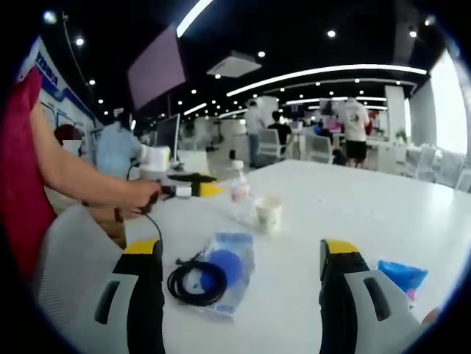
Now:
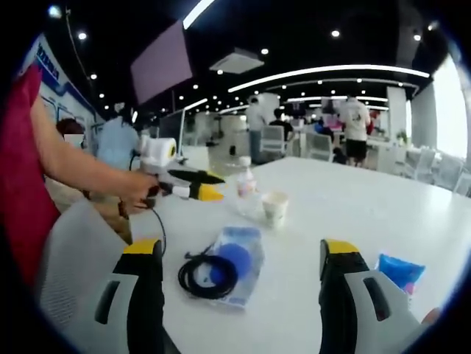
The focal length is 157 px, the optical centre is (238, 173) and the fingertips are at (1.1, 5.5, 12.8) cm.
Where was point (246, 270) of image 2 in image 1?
[237, 277]
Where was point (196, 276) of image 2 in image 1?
[185, 283]
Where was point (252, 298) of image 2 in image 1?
[241, 307]
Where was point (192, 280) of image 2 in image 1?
[181, 287]
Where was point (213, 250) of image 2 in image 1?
[204, 256]
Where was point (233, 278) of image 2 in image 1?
[223, 285]
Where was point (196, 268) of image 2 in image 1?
[186, 275]
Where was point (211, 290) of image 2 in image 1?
[200, 297]
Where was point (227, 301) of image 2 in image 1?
[215, 309]
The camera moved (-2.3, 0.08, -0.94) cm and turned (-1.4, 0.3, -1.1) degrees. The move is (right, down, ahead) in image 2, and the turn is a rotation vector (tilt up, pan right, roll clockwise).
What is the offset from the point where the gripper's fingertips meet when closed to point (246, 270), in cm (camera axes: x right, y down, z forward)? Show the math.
Same point in image 1: (237, 277)
Lens distortion: too large to triangulate
Depth ≈ 25.9 cm
Right of the camera ≈ 1.5 cm
Down from the camera ≈ 18.5 cm
From the fingertips = (right, down, depth) - fingertips = (1.5, 18.5, 25.9) - (1.1, 5.5, 12.8) = (0.4, 13.0, 13.1) cm
Would closing now pinch that exact spot? no
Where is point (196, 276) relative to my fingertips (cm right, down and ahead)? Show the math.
Same point in image 1: (185, 283)
Lens distortion: too large to triangulate
Depth ≈ 24.6 cm
Right of the camera ≈ -8.3 cm
Down from the camera ≈ 19.9 cm
From the fingertips = (right, down, depth) - fingertips = (-8.3, 19.9, 24.6) - (1.1, 5.5, 12.8) = (-9.4, 14.4, 11.8) cm
Would closing now pinch that exact spot? no
